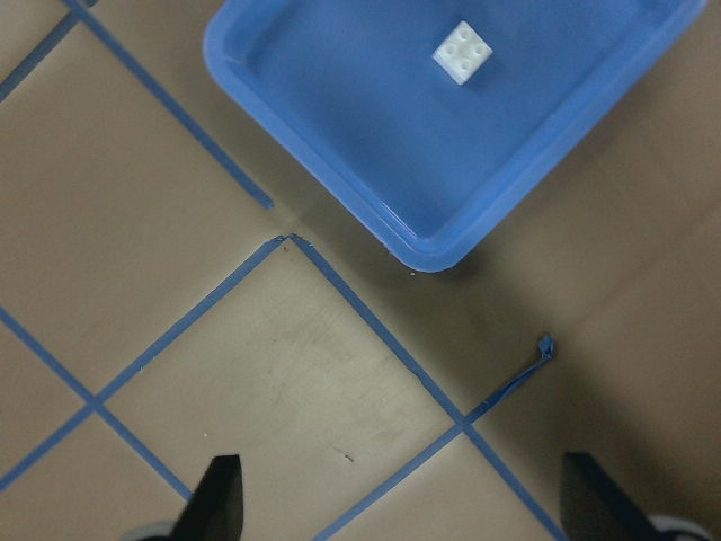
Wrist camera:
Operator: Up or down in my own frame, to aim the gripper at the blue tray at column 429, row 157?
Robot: up
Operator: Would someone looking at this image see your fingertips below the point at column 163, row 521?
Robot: no
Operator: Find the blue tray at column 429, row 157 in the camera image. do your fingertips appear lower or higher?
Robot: lower
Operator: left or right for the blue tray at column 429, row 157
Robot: right
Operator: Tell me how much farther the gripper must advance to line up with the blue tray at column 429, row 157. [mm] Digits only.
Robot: 304
